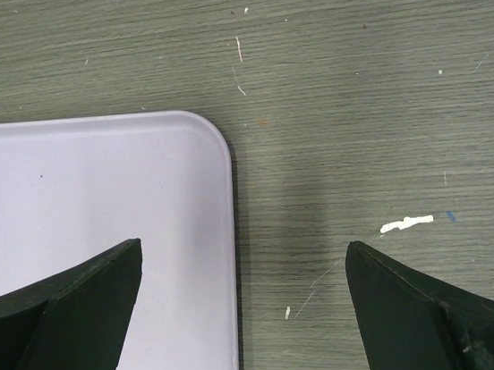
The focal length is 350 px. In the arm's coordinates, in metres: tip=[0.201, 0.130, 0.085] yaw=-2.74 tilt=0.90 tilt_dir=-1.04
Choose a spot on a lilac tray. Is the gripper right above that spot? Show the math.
Lilac tray: at (60, 189)
Where the gripper would land: (263, 236)
Offset right in the picture ≈ -0.140 m
Offset up in the picture ≈ 0.031 m
Picture right, in the arm's axes = (cos(yaw), sin(yaw)) = (cos(-2.74), sin(-2.74)) = (-0.920, -0.391)
Picture up, in the arm's axes = (-sin(yaw), cos(yaw)) = (0.391, -0.920)
Move = offset right × picture right + offset up × picture up = -0.140 × (-0.920, -0.391) + 0.031 × (0.391, -0.920) = (0.141, 0.026) m
New position = tip + move = (0.201, 0.130) + (0.141, 0.026) = (0.342, 0.156) m
Length of the move = √(0.141² + 0.026²) = 0.143 m
Lined up (within 0.02 m)? 0.143 ≥ 0.02, so no
